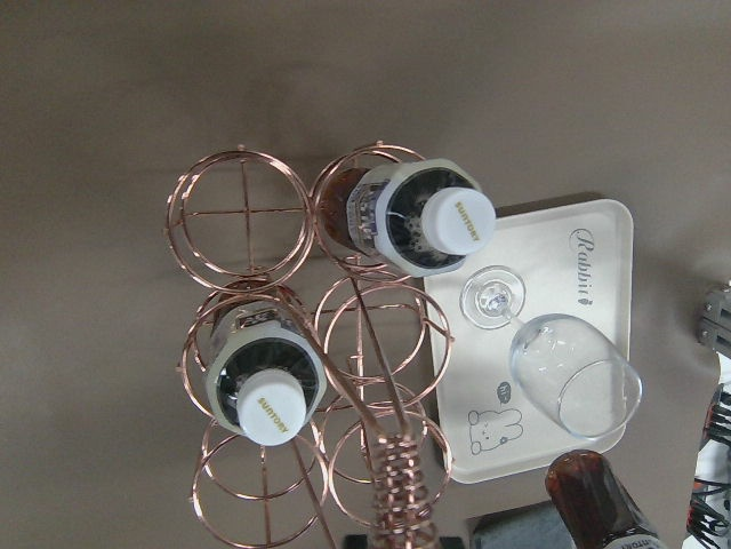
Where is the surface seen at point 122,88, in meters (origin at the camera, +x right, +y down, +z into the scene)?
(-0.198, -0.153, 0.431)

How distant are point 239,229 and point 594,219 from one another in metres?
0.35

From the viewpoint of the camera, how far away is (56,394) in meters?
0.50

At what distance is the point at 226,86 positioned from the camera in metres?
0.44

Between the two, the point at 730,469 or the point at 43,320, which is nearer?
the point at 43,320

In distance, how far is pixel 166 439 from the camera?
54.0 centimetres

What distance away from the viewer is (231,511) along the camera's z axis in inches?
22.90

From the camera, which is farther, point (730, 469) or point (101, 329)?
point (730, 469)

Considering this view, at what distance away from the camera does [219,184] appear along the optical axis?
18.41 inches

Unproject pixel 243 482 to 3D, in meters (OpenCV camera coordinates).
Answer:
(-0.131, 0.219, 0.571)

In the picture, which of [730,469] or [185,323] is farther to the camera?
[730,469]

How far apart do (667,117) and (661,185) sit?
67mm

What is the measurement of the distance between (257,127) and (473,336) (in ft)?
0.98

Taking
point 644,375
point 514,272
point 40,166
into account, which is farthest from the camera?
point 644,375

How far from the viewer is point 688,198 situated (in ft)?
1.80

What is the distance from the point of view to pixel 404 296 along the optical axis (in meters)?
0.53

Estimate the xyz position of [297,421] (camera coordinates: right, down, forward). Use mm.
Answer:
(-38, 79, 291)

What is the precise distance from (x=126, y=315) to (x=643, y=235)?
0.52 m

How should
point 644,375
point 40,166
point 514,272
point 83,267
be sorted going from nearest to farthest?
point 40,166 < point 83,267 < point 514,272 < point 644,375

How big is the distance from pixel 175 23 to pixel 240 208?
6.13 inches

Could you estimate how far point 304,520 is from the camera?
1.975ft

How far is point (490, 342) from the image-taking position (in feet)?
1.86

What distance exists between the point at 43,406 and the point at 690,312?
683 millimetres
